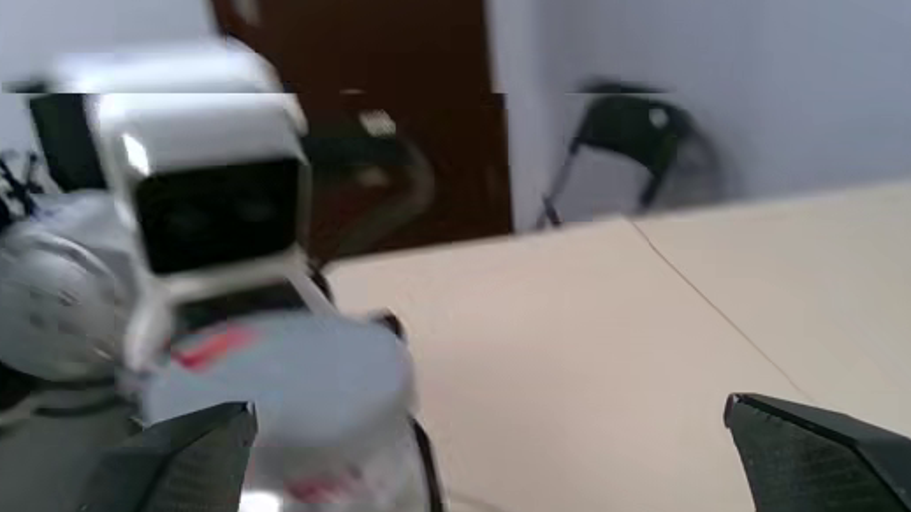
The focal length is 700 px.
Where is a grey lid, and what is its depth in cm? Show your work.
Pixel: (324, 379)
Edge pixels: (145, 395), (412, 395)
Apparent span = 412 - 145 = 267 px
Actual span ≈ 4.9 cm
Depth = focal length * actual span / apparent span = 700 * 4.9 / 267 = 12.8 cm
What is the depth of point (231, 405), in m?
0.096
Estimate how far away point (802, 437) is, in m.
0.082
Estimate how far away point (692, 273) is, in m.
0.595
